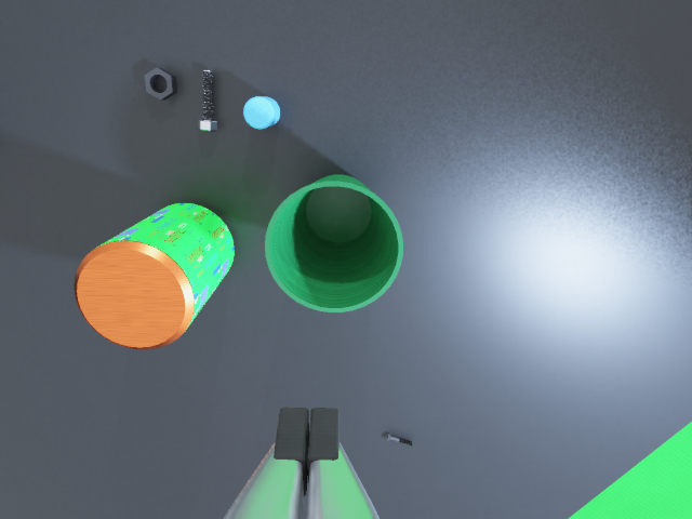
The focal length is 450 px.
> Tell me the along-axis distance from the gripper's tips to the can located at (155, 276).
13.4 cm
> Find the left/right offset of the can located at (155, 276) relative to the tips of the gripper.
10.4 cm to the left
> fingertips to the bolt located at (398, 439), forward component along the gripper's axis only?
17.6 cm
> How far should the hand move laterally to line up with the nut?
13.1 cm to the left
> Distance, please: fingertips to the cylinder located at (262, 112).
24.1 cm
> Please find the distance between the cup and the gripper's fingertips.
24.1 cm
